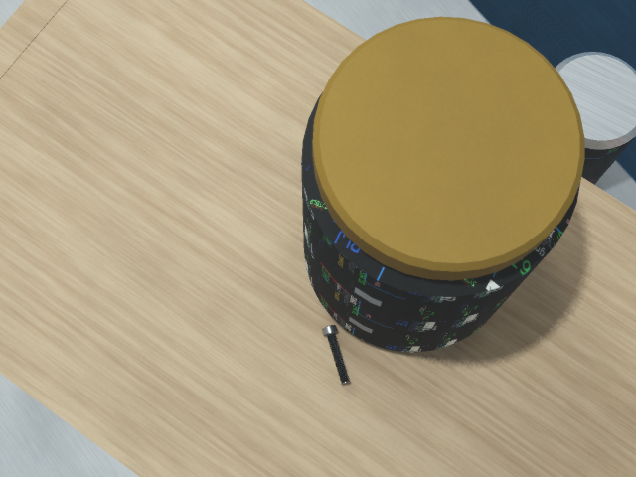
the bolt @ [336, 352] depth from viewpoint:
40.7 cm
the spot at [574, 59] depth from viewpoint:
62.7 cm
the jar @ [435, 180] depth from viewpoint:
29.3 cm
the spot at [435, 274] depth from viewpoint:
29.2 cm
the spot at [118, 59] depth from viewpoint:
44.7 cm
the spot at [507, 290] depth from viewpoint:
32.3 cm
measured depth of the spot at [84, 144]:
43.6 cm
